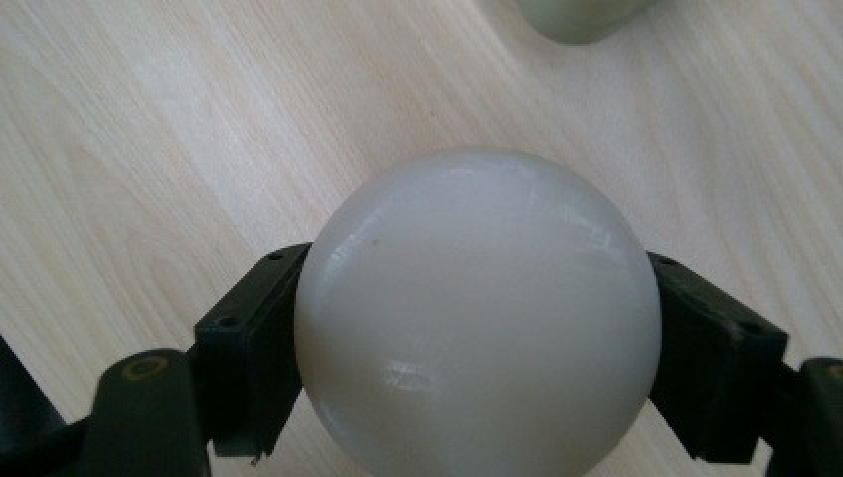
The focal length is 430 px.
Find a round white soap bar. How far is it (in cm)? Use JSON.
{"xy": [478, 320], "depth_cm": 7.1}
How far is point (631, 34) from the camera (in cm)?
14.3
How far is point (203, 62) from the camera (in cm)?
15.1
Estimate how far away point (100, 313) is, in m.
0.17
